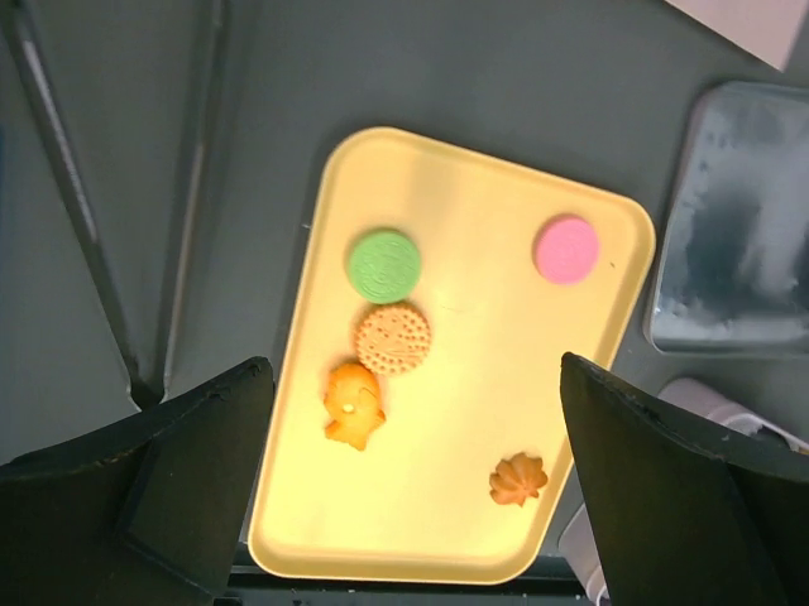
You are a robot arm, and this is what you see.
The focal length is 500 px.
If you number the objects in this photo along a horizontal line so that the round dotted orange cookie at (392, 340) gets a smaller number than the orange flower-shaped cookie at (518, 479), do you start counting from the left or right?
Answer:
Left.
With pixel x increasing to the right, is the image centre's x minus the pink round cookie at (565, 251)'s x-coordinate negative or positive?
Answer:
Negative.
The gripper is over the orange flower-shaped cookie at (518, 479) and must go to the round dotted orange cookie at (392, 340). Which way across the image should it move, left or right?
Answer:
Left.
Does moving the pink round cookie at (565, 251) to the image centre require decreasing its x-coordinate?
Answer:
Yes.
